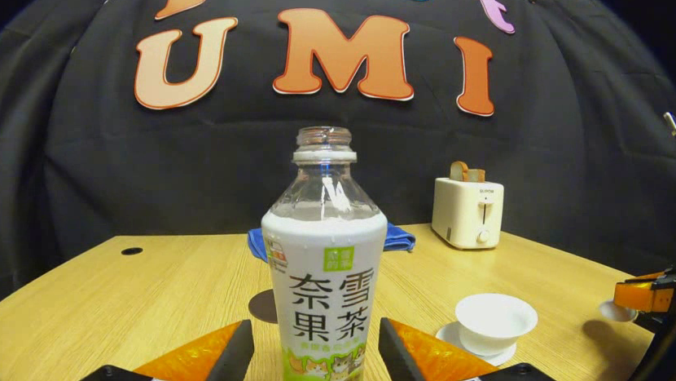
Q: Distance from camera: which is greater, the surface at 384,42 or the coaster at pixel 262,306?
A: surface at 384,42
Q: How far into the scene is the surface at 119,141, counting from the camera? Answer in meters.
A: 0.509
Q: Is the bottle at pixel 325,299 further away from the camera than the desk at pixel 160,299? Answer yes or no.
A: No.
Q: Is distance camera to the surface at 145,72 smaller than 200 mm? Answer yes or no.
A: No.
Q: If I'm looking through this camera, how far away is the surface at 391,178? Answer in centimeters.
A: 69.7
